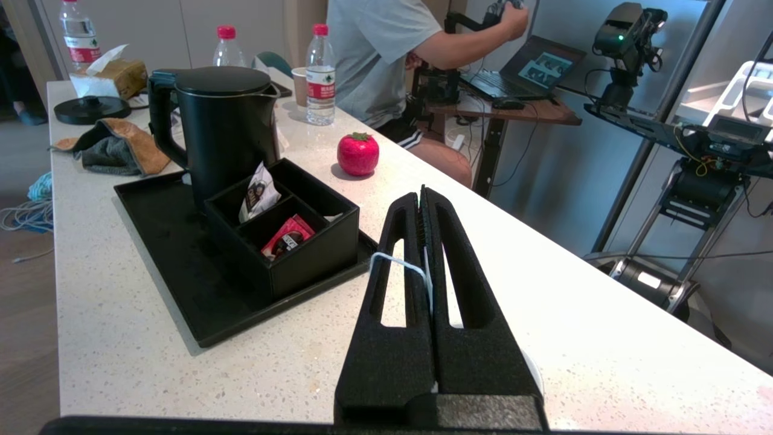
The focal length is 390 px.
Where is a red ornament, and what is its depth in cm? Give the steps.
Pixel: (358, 147)
Edges: (358, 133), (358, 176)
Apparent span = 176 − 133 = 43 px
True span ≈ 7.6 cm
Depth = focal length × true span ÷ apparent span = 390 × 7.6 ÷ 43 = 68.9 cm
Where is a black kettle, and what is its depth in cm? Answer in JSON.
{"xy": [226, 94], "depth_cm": 47.1}
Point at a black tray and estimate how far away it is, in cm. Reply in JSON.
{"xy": [221, 304], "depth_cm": 42.8}
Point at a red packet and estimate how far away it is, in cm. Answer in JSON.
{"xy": [296, 231], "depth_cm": 46.2}
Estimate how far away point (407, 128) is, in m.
1.359
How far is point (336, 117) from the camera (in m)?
0.945
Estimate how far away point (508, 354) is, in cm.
7.4
